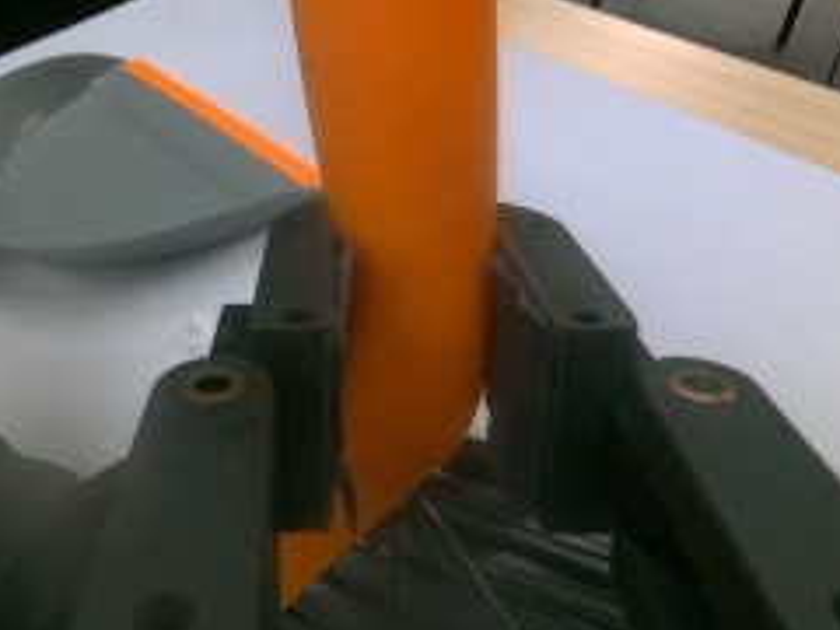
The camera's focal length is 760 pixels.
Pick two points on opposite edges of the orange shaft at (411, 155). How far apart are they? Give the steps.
Real size ≈ 2.1 cm
Edge pixels: (324, 164), (495, 148)
Apparent size = √((495 - 324)² + (164 - 148)²) = 172 px
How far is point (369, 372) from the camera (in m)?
0.097
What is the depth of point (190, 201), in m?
0.354
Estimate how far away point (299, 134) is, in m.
0.393
